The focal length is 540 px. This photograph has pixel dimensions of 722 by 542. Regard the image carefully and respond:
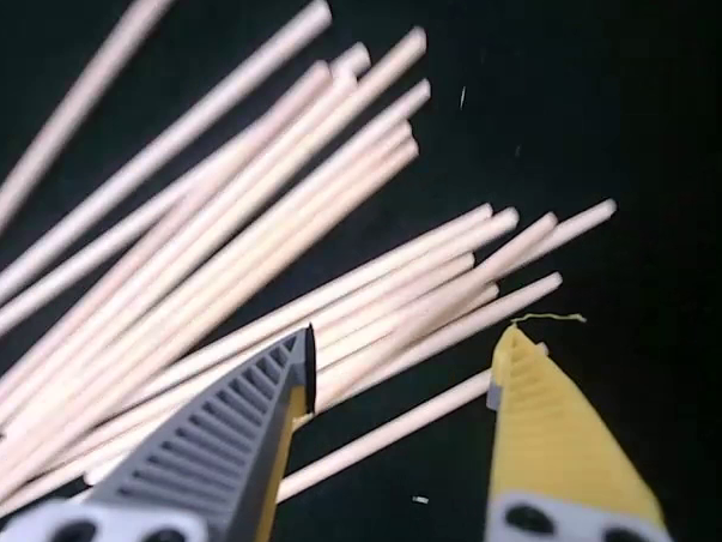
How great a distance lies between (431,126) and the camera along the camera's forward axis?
0.581 feet

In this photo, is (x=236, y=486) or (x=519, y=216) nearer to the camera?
(x=236, y=486)

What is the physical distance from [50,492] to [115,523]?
5.70 inches

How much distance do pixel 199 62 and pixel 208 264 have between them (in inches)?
2.62

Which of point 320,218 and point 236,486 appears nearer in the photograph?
point 236,486

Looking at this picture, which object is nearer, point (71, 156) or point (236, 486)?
point (236, 486)

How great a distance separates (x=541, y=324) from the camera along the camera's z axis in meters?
0.18

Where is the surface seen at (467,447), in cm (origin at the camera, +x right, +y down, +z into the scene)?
(3.5, 5.8, 18.1)

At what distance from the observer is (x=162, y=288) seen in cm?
18.3

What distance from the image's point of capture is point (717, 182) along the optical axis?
0.576 feet

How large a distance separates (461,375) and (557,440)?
3.52 inches

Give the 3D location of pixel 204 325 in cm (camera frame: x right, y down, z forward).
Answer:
(-5.3, 1.8, 18.2)

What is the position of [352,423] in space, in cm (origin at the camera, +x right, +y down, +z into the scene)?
(-0.3, 5.1, 18.2)

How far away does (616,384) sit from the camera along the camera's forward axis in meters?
0.18

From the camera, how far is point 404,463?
18.2cm

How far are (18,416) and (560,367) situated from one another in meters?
0.18

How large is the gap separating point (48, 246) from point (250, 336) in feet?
0.25

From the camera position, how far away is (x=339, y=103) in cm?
17.6

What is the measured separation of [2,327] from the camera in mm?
184

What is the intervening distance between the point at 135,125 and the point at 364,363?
11.0 centimetres

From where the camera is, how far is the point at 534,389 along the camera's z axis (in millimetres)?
107
